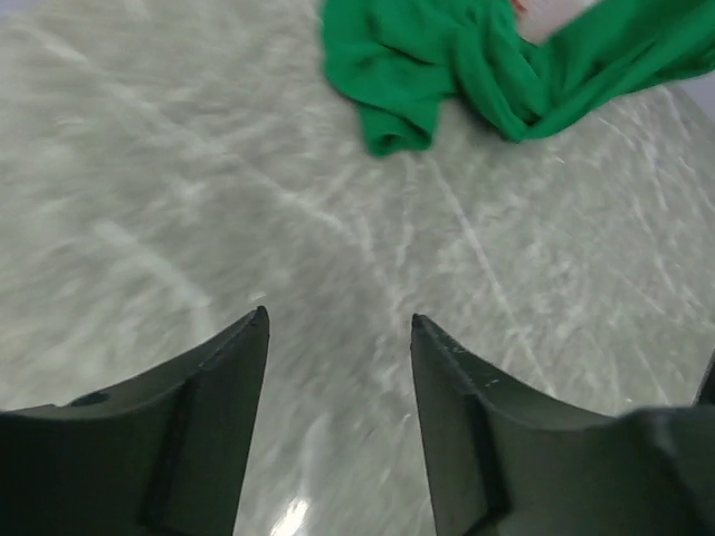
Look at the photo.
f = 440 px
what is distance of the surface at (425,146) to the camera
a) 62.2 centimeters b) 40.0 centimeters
b)
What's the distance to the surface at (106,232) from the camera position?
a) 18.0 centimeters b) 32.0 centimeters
b)
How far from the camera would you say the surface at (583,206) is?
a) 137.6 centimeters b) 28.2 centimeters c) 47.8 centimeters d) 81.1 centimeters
c)
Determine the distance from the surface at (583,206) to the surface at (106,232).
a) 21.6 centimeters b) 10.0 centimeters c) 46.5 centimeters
c)
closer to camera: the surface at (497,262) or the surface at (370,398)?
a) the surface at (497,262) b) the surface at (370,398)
b)
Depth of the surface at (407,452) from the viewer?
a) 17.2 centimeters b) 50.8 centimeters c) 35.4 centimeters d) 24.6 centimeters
c)
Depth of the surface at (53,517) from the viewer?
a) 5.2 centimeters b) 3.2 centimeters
a)
